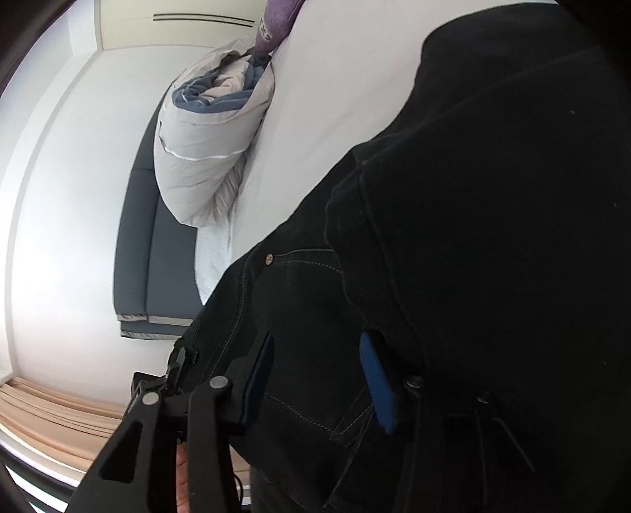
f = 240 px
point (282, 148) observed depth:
13 inches
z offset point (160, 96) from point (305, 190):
41 inches
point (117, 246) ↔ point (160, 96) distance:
53 inches
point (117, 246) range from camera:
43 inches
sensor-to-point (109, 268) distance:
45 inches
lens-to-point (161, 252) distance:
48 inches
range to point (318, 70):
9 inches
